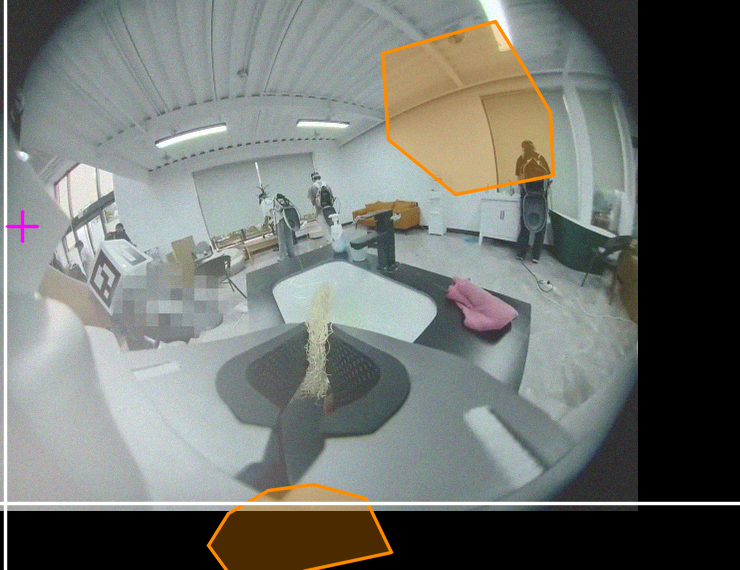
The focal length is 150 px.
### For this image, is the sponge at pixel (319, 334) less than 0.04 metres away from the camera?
No

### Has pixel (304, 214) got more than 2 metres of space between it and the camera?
Yes

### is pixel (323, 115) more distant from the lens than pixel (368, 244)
Yes

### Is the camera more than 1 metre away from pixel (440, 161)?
Yes

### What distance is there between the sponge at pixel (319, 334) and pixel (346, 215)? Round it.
My estimate is 5.1 metres.

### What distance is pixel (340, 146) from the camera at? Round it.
It's 4.4 metres away.

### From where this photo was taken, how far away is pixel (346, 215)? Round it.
About 4.9 metres from the camera.

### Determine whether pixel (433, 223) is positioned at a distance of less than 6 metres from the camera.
Yes

